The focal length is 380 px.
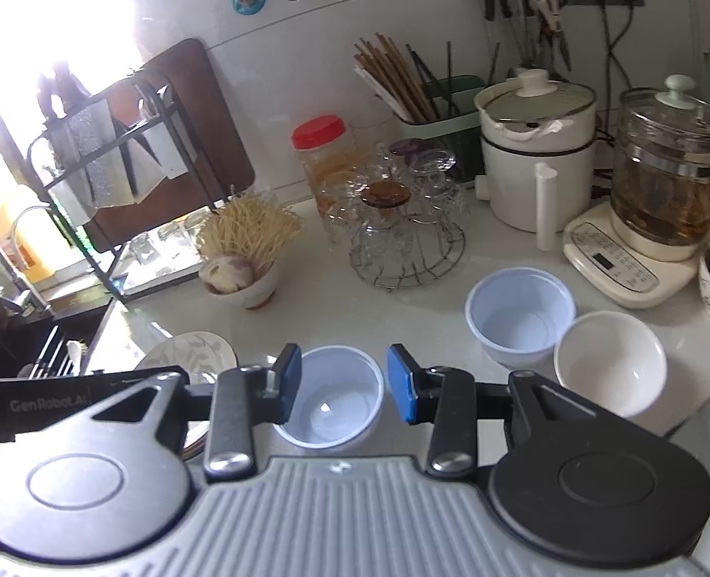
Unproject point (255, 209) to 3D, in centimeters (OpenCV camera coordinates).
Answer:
(-14.6, -11.5, 53.2)

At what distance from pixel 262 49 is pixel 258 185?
261 millimetres

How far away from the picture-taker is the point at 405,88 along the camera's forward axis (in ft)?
1.71

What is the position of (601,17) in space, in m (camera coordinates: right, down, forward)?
(0.497, -0.512, 0.477)

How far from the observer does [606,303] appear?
37.9 centimetres

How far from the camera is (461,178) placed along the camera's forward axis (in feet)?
1.97

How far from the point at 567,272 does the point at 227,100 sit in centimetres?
60.4

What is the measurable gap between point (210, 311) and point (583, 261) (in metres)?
0.54

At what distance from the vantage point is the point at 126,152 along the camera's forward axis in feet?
1.61

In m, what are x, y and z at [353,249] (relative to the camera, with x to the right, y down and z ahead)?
(-0.001, -0.061, 0.583)

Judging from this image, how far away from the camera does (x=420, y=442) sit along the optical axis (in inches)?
13.44

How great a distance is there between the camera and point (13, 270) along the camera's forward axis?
666mm

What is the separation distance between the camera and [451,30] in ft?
1.71

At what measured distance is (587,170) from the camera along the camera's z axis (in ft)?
1.37

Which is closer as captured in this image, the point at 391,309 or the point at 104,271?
the point at 391,309

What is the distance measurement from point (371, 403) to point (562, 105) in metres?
0.41

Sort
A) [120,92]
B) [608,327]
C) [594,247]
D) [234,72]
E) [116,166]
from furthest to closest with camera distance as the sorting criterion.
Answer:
[234,72]
[116,166]
[120,92]
[594,247]
[608,327]

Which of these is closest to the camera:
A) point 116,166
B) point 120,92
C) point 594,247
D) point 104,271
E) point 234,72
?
point 594,247

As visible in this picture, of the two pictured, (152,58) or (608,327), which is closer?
(608,327)

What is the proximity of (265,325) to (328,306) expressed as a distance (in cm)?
9.3

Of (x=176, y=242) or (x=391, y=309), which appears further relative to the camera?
(x=176, y=242)

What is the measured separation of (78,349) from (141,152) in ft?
1.60

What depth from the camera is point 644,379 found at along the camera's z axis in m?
0.28
